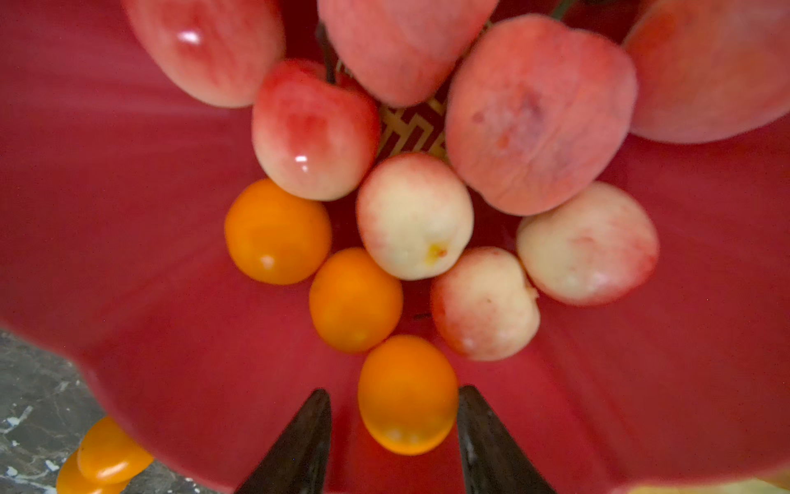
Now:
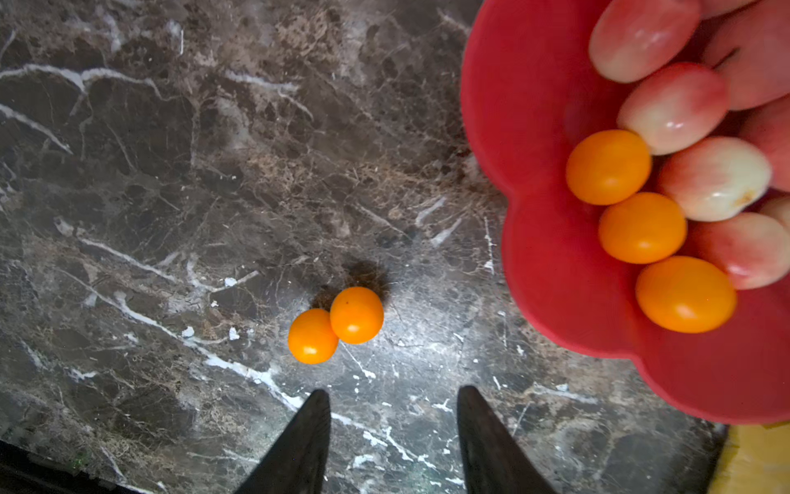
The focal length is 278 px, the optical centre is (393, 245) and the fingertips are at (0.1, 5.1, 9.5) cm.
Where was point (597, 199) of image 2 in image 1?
[273, 279]
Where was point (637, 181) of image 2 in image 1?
[315, 245]
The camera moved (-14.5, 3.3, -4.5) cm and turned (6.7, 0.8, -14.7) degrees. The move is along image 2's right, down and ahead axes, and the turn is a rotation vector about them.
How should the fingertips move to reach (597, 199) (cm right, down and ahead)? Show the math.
In image 1: (273, 279)
Lens distortion: small
Corrected for the turn = (273, 279) rotated by (-6.7, -0.8, 14.7) degrees = (258, 279)
Shift in x = 258 - 597 = -339 px
Pixels from centre = 258 - 393 = -135 px
Depth = (focal length * move right - pixels from centre * move ahead) / shift = (278 * (-14.5) - (-135) * (-4.5)) / (-339) = (-4031 - 607.5) / (-339) = -4638.5 / (-339) = 13.7 cm
Right of the camera ~ 10.1 cm
Down from the camera ~ -2.1 cm
Offset = (right, down, depth) - fingertips = (10.1, -2.1, 13.7) - (0.1, 5.1, 9.5) = (10.0, -7.2, 4.2) cm
Between the fingers? no
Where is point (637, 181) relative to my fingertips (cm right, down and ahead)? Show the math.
In image 1: (315, 245)
Lens distortion: small
Corrected for the turn = (315, 245) rotated by (-6.7, -0.8, 14.7) degrees = (309, 257)
Shift in x = 309 - 637 = -328 px
Pixels from centre = 309 - 393 = -84 px
Depth = (focal length * move right - pixels from centre * move ahead) / shift = (278 * (-14.5) - (-84) * (-4.5)) / (-328) = (-4031 - 378) / (-328) = -4409 / (-328) = 13.4 cm
Right of the camera ~ 11.8 cm
Down from the camera ~ -2.9 cm
Offset = (right, down, depth) - fingertips = (11.8, -2.9, 13.4) - (0.1, 5.1, 9.5) = (11.7, -8.0, 3.9) cm
Between the fingers? no
